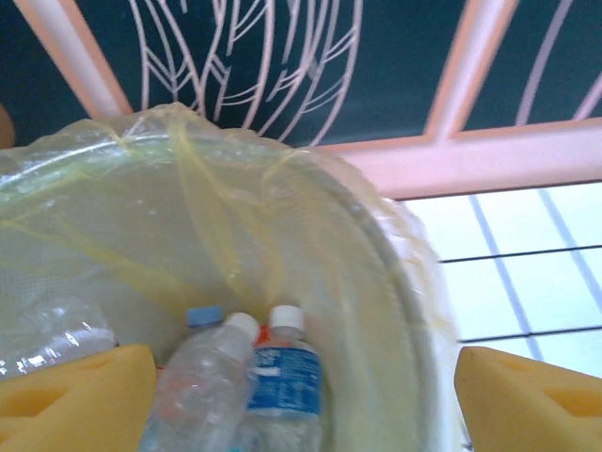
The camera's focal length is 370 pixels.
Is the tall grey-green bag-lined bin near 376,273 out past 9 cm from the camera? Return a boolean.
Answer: True
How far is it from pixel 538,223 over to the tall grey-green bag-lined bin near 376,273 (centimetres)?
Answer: About 43.0 cm
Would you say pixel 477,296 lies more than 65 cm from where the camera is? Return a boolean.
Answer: False
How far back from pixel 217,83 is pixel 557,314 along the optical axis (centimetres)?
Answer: About 8.3 cm
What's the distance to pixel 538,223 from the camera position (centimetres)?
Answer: About 49.2 cm
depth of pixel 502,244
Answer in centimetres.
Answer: About 47.9 cm
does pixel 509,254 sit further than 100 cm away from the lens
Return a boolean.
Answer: False
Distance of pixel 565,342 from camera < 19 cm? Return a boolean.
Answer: False
